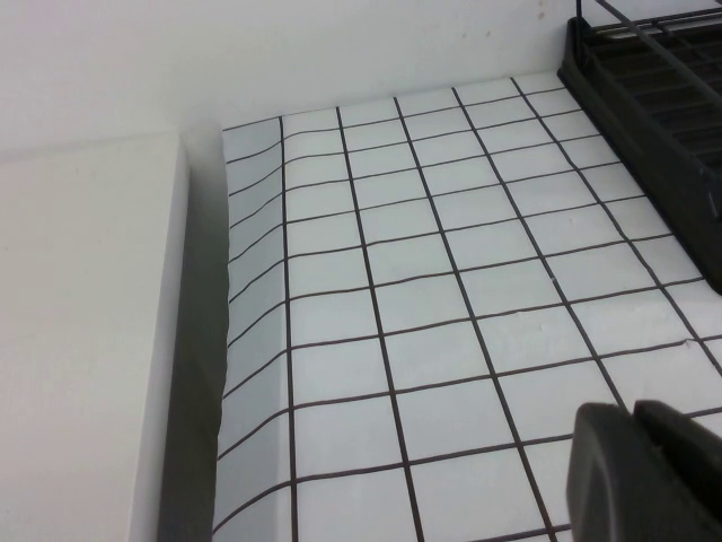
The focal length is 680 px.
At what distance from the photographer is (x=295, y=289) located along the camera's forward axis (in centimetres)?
40.9

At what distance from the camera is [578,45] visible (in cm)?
54.5

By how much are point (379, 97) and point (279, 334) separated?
0.28 metres

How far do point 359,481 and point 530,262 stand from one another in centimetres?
17.2

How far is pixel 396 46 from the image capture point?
0.56m

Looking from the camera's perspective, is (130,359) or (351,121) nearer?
(130,359)

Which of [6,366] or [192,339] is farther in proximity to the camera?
[192,339]

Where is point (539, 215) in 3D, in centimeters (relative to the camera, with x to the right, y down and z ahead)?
(11.2, -4.0, 43.7)

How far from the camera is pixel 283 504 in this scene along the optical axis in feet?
0.99

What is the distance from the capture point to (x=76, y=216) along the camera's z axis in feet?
1.64

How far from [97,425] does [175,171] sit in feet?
0.81

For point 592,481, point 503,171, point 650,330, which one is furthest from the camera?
point 503,171

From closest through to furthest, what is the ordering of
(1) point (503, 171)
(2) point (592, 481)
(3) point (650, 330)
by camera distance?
(2) point (592, 481)
(3) point (650, 330)
(1) point (503, 171)

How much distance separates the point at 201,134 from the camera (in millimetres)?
579

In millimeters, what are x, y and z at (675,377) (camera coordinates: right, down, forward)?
(148, 47, 328)

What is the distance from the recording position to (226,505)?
1.017 feet

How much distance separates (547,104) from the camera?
21.58 inches

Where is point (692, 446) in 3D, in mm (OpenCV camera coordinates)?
(45, 23, 96)

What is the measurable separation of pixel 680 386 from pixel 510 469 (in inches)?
3.67

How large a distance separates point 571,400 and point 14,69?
464mm

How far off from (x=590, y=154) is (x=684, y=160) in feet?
0.30

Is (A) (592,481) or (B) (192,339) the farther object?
(B) (192,339)

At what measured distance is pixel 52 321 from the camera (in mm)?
411
